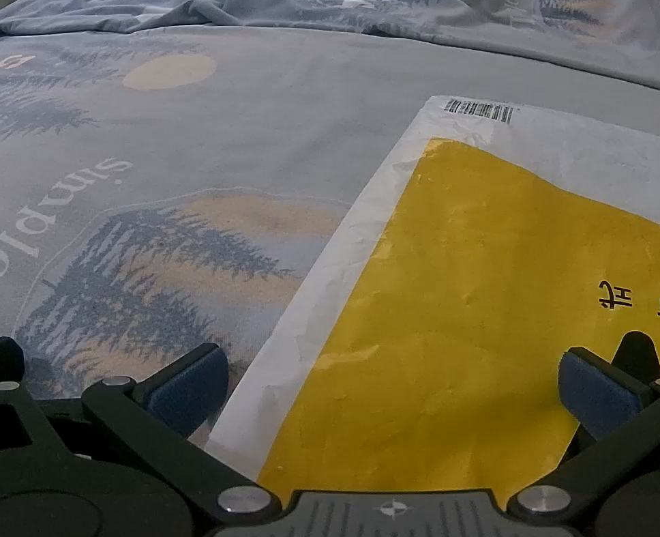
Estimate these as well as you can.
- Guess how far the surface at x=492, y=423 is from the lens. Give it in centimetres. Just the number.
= 12.6
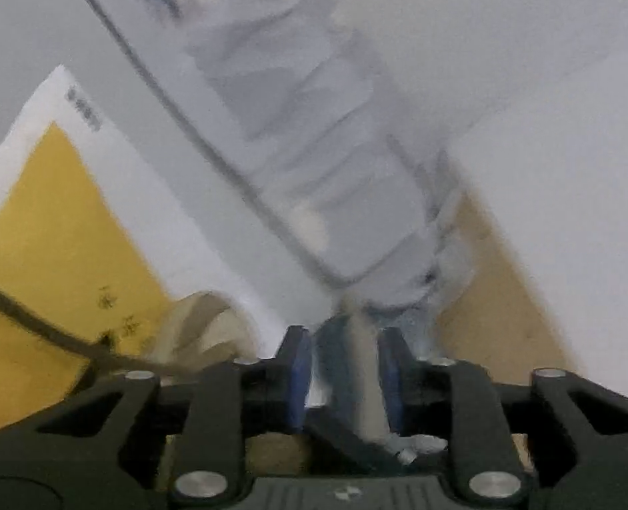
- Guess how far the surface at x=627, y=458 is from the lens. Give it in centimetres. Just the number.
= 6.0
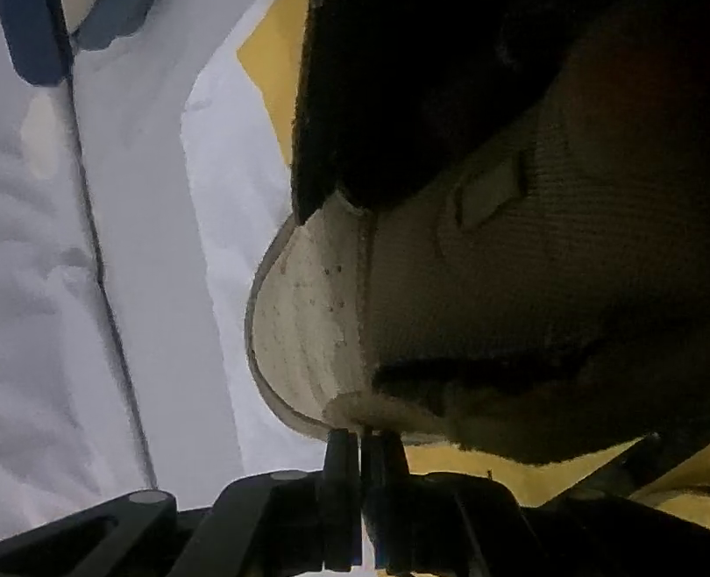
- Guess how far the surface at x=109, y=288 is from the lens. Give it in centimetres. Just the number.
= 50.2
